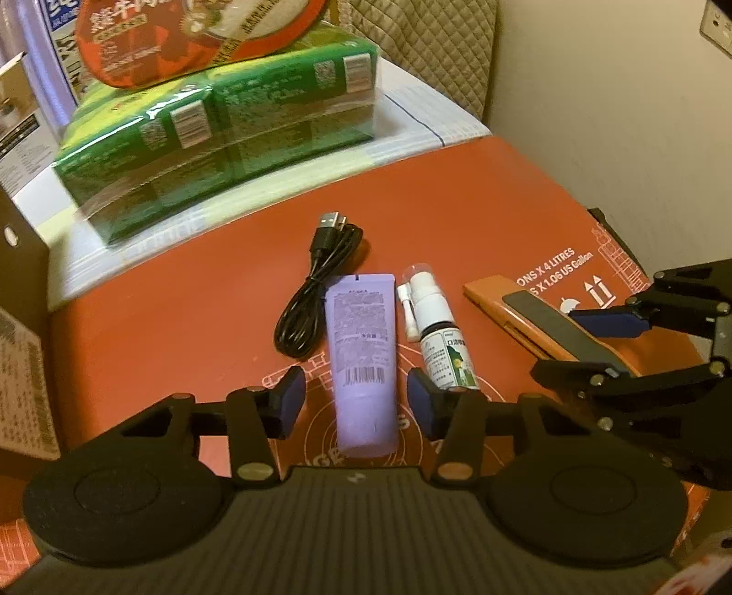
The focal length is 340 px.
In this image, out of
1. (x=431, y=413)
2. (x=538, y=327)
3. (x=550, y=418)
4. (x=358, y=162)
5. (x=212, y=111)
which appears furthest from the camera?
(x=358, y=162)

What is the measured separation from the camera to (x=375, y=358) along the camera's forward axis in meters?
0.166

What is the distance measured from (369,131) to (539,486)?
0.303 m

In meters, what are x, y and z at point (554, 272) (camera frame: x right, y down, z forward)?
(0.145, -0.013, 0.221)

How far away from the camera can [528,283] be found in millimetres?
216

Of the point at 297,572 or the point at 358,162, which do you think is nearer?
the point at 297,572

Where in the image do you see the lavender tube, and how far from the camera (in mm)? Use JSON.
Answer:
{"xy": [365, 362], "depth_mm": 164}

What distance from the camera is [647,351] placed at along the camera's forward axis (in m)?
0.181

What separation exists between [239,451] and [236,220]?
21.7 centimetres

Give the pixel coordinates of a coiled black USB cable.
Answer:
(315, 294)

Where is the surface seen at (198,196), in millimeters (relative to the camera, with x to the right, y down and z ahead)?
(-131, -78, 254)

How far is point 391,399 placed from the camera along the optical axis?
15.4cm

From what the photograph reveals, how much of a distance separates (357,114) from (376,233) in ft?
0.370

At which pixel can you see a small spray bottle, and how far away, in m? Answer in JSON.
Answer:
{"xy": [441, 340], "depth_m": 0.171}

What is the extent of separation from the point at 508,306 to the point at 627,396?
3.57 inches

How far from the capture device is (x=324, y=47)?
220mm

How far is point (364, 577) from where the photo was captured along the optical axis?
3.6 cm

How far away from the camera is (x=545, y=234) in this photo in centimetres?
24.1

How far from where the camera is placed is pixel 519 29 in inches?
22.64

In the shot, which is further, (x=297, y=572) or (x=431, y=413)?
(x=431, y=413)
